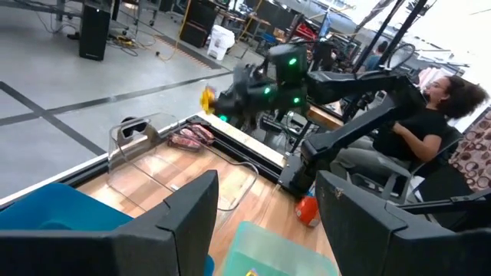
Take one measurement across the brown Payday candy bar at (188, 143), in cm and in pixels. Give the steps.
Real span: about 8.6 cm
Edges: (169, 139), (201, 147)
Span in the image = sqrt((201 - 169)^2 + (147 - 139)^2) = 33 px
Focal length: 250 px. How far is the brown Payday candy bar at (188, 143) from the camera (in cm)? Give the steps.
Depth = focal length * real span / span in the image = 250 * 8.6 / 33 = 65.2 cm
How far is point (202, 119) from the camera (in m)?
0.789
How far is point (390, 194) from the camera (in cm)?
186.2
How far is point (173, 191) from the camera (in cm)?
51.0
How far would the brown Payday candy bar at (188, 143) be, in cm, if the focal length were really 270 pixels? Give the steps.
Depth = focal length * real span / span in the image = 270 * 8.6 / 33 = 70.4 cm
